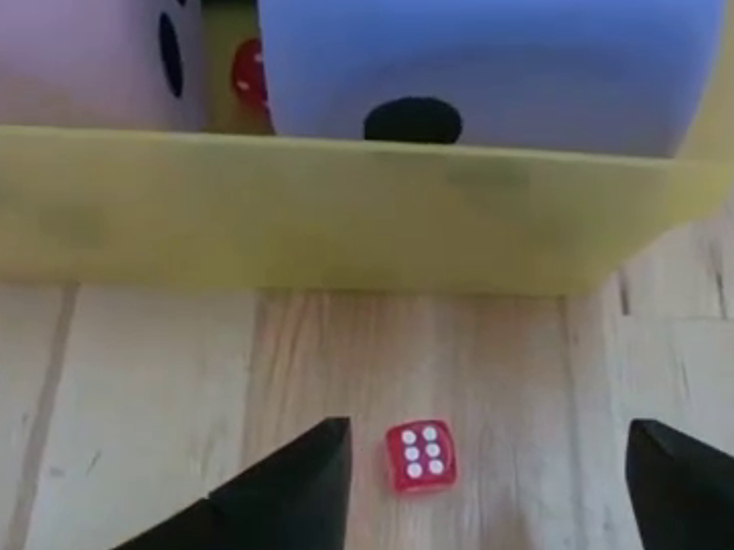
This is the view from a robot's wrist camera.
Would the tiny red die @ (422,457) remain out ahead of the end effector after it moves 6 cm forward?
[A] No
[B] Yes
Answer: A
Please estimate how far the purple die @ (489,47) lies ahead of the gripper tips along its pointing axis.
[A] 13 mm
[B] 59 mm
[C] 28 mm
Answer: A
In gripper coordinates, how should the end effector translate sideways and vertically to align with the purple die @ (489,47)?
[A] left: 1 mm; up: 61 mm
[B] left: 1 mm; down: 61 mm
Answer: A
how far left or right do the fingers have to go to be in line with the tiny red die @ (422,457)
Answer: Left: 12 mm
